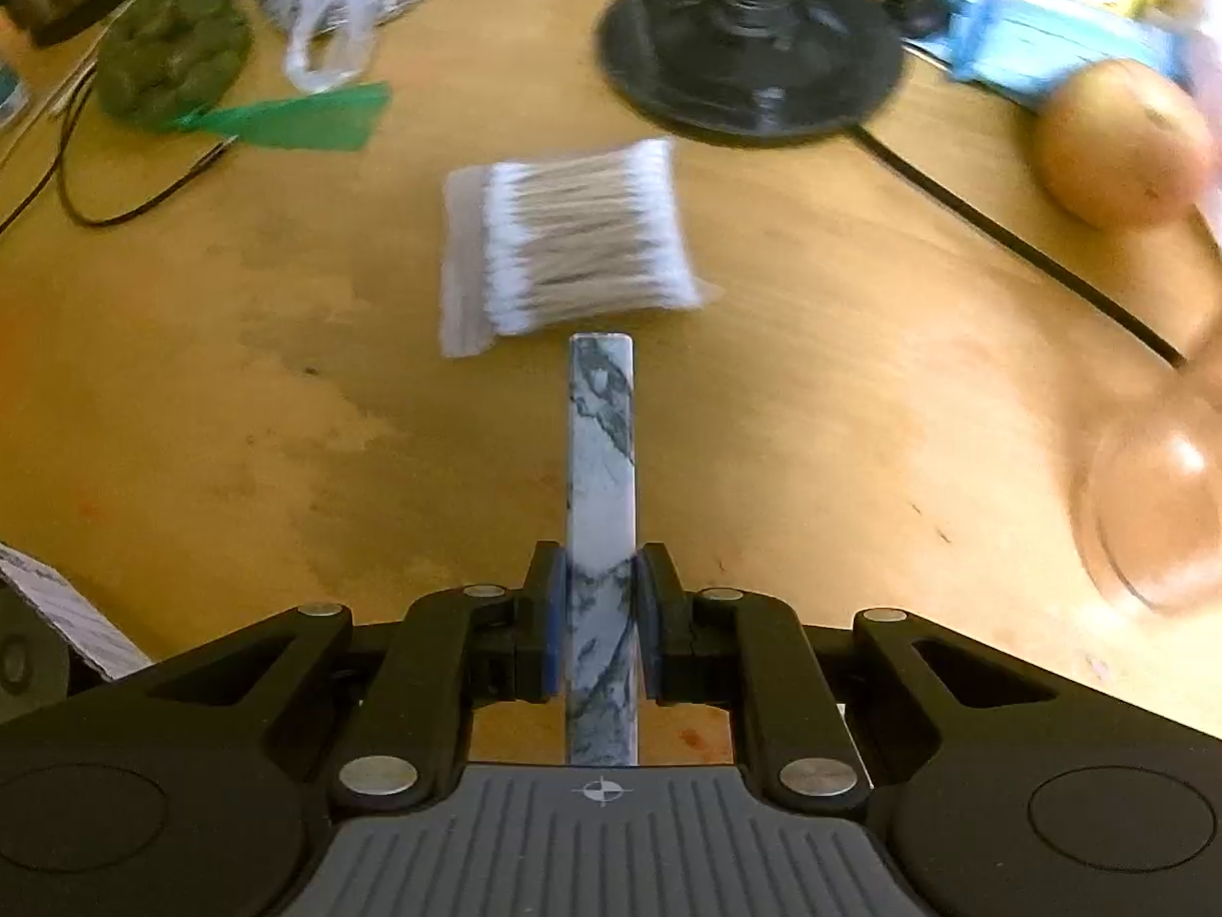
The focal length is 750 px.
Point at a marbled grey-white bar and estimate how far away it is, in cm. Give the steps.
Position in the image: (600, 474)
Edge pixels: (567, 550), (634, 550)
Size in pixels = 634 - 567 = 67 px
Actual size ≈ 1.3 cm
Distance = focal length * actual size / size in pixels = 750 * 1.3 / 67 = 14.6 cm
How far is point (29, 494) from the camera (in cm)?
27.0
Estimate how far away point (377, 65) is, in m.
0.372
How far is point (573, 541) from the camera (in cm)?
14.3
